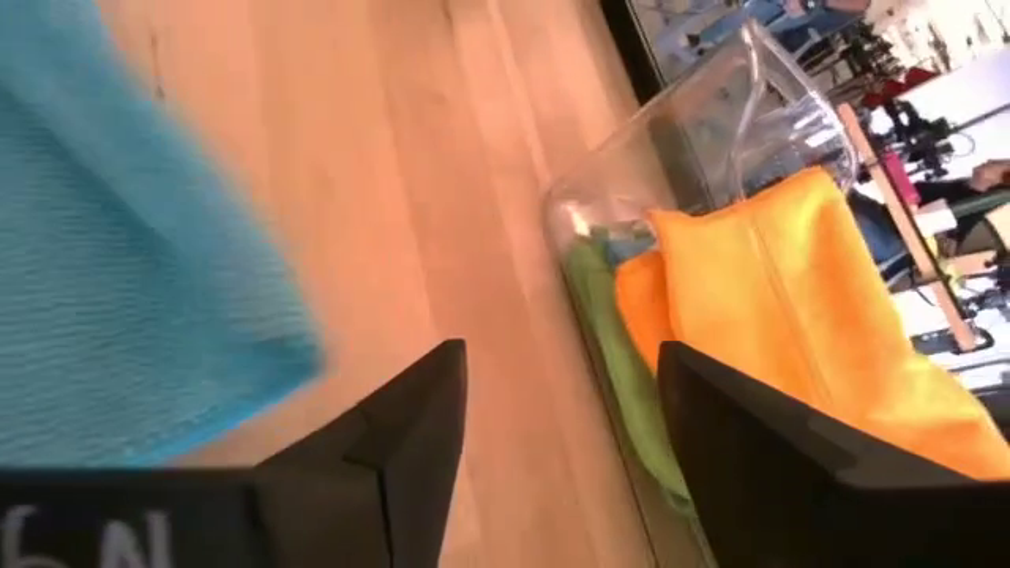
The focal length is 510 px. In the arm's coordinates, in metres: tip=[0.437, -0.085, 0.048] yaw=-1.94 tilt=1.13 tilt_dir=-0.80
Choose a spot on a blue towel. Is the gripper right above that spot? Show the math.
Blue towel: at (160, 338)
Going straight down, the gripper lands at: (398, 439)
Offset right in the image ≈ -0.065 m
Offset up in the image ≈ 0.007 m
Image right, in the arm's axes = (cos(yaw), sin(yaw)) = (cos(-1.94), sin(-1.94)) = (-0.361, -0.933)
Image up, in the arm's axes = (-sin(yaw), cos(yaw)) = (0.933, -0.361)
Move = offset right × image right + offset up × image up = -0.065 × (-0.361, -0.933) + 0.007 × (0.933, -0.361) = (0.030, 0.058) m
New position = tip + move = (0.437, -0.085) + (0.030, 0.058) = (0.467, -0.027) m
Distance to move = √(0.030² + 0.058²) = 0.065 m
Lined up (within 0.02 m)? 0.065 ≥ 0.02, so no
